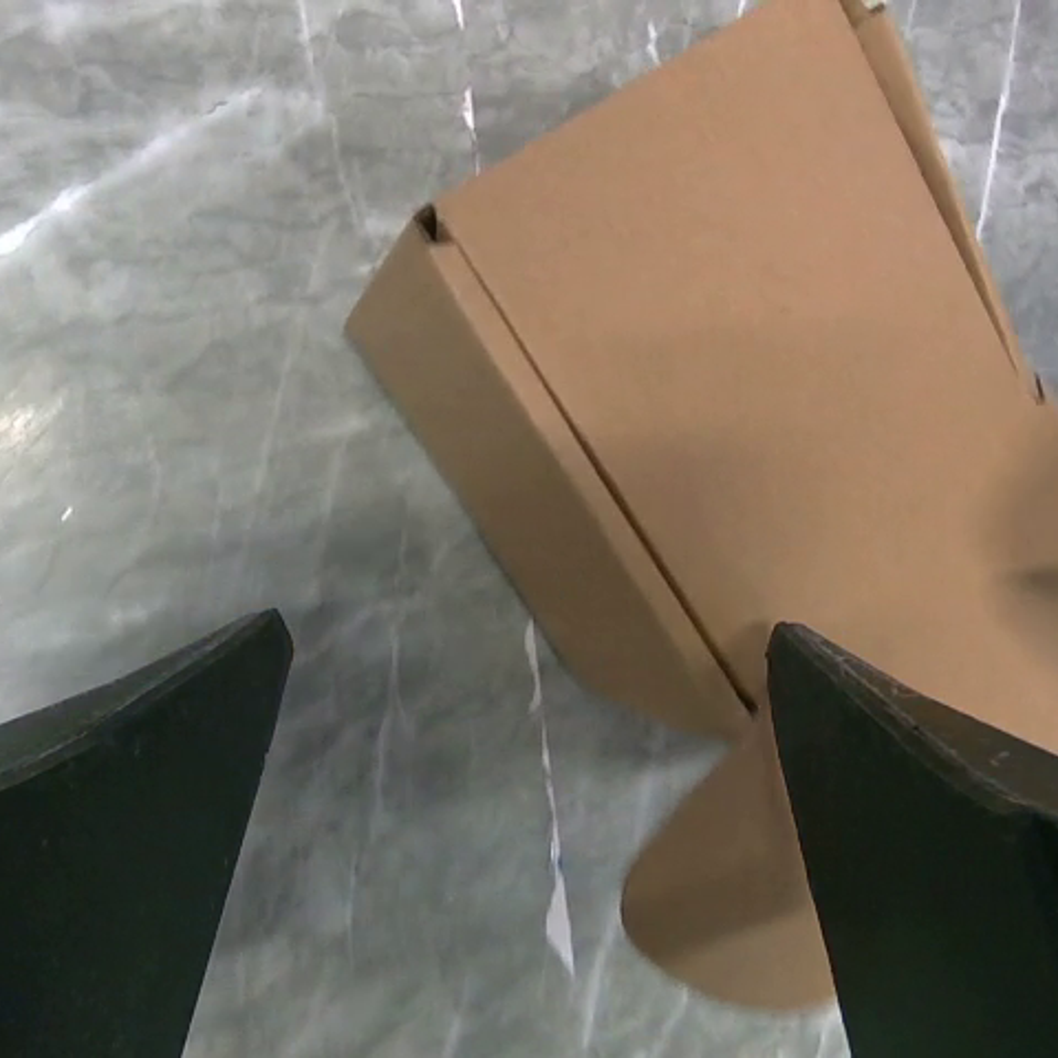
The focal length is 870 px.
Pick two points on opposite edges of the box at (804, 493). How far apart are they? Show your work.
True size ≈ 12.3 cm
Opposite edges: (537, 621), (1039, 382)
Apparent size = √((1039 − 537)² + (621 − 382)²) = 556 px
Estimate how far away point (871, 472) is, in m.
0.17
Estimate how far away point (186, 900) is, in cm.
11.2
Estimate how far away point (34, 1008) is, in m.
0.08
